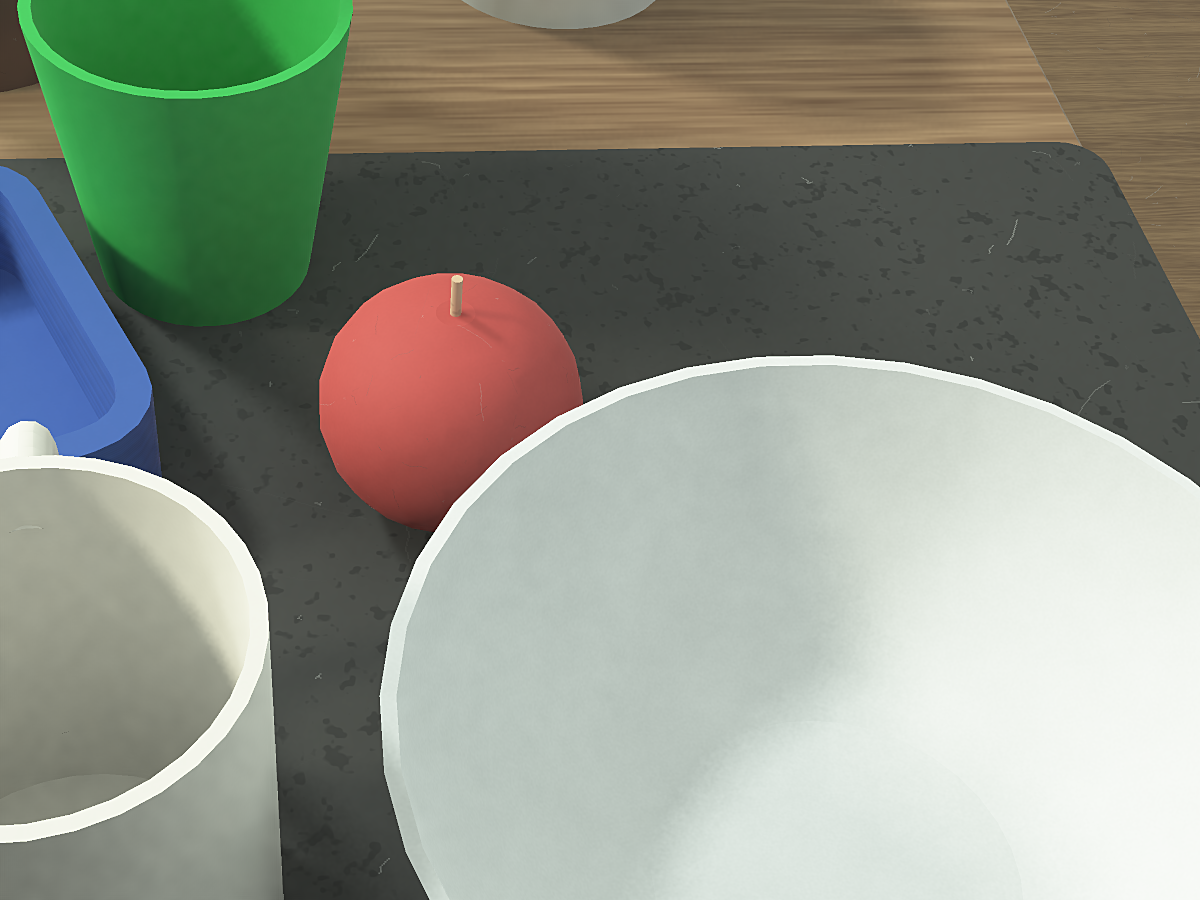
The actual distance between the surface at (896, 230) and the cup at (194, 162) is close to twenty-one centimetres.
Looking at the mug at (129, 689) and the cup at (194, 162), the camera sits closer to the mug.
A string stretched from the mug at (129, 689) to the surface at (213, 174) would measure fourteen centimetres.
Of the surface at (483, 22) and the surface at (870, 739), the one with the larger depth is the surface at (483, 22).
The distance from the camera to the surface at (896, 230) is fifty-five centimetres.
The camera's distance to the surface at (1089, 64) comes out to two hundred twenty centimetres.
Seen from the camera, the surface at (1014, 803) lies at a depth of forty-one centimetres.
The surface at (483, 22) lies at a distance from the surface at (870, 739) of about twenty-nine centimetres.
